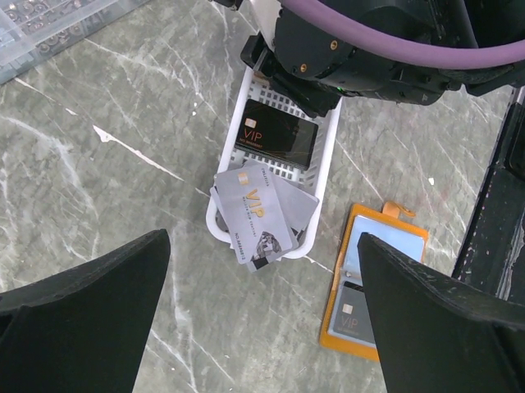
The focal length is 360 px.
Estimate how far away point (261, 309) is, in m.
0.357
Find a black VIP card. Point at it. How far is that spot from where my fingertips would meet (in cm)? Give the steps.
Where the fingertips would meet: pixel (262, 240), depth ≈ 14.9 cm
Black VIP card: pixel (276, 135), depth ≈ 38.5 cm
Forward = object depth − fingertip depth = 38.5 − 14.9 = 23.6 cm
Right of the fingertips ≈ 0.6 cm
Down from the fingertips ≈ -8.6 cm
Straight-line distance = √(forward² + right² + down²) = √(23.6² + 0.6² + (-8.6)²) = 25.1 cm
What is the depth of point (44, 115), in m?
0.333
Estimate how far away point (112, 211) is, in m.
0.334
